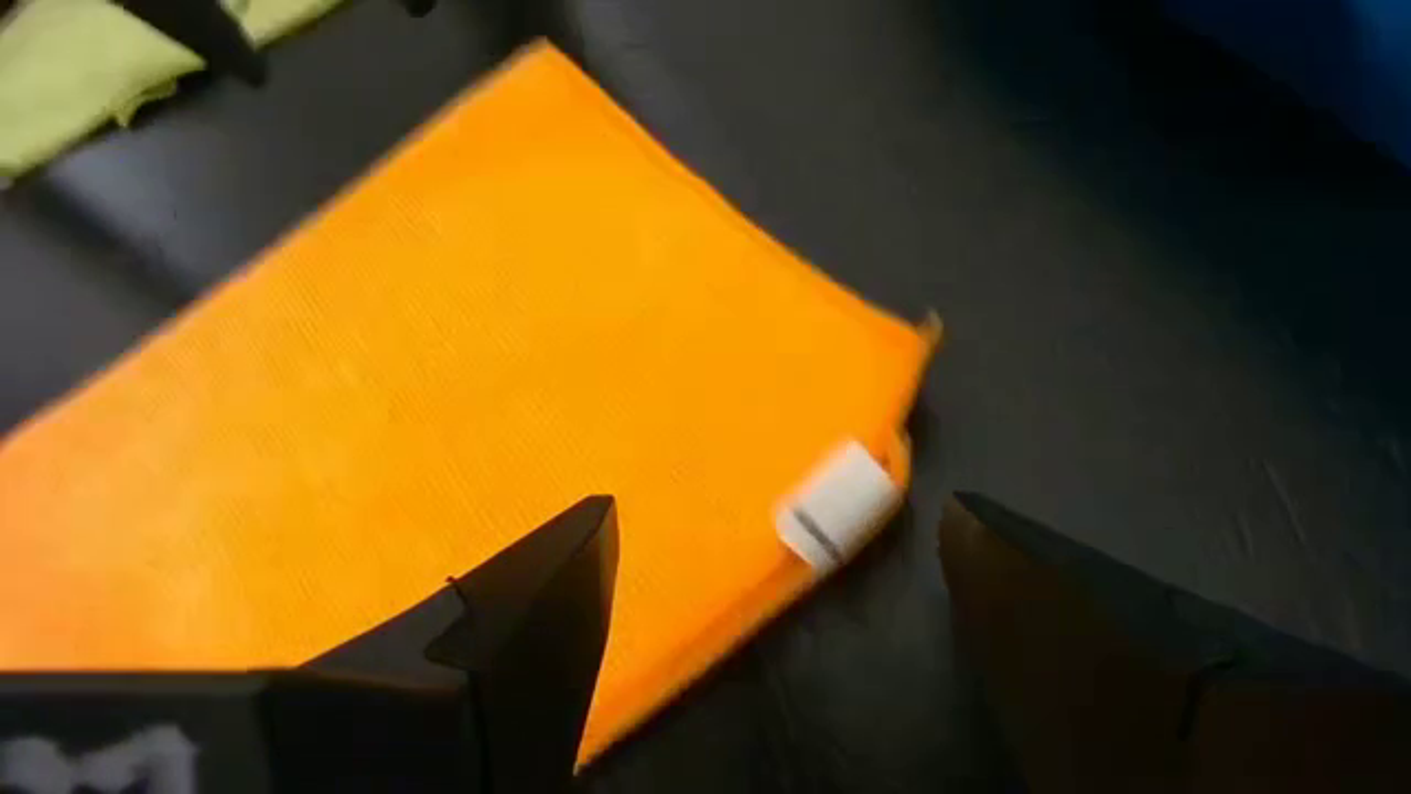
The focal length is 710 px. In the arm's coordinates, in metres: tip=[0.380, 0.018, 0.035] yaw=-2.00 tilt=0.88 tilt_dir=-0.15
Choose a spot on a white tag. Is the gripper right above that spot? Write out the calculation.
White tag: pixel (838, 506)
Where the gripper would land: (806, 561)
Error right in the picture ≈ 0.008 m
Error up in the picture ≈ 0.008 m
Picture right, in the arm's axes = (cos(yaw), sin(yaw)) = (cos(-2.00), sin(-2.00)) = (-0.416, -0.909)
Picture up, in the arm's axes = (-sin(yaw), cos(yaw)) = (0.909, -0.416)
Move = error right × picture right + error up × picture up = 0.008 × (-0.416, -0.909) + 0.008 × (0.909, -0.416) = (0.004, -0.011) m
Goal = tip + move = (0.380, 0.018) + (0.004, -0.011) = (0.384, 0.007) m
Distance to move = √(0.004² + (-0.011)²) = 0.012 m
Lined up (within 0.02 m)? 0.012 < 0.02, so yes
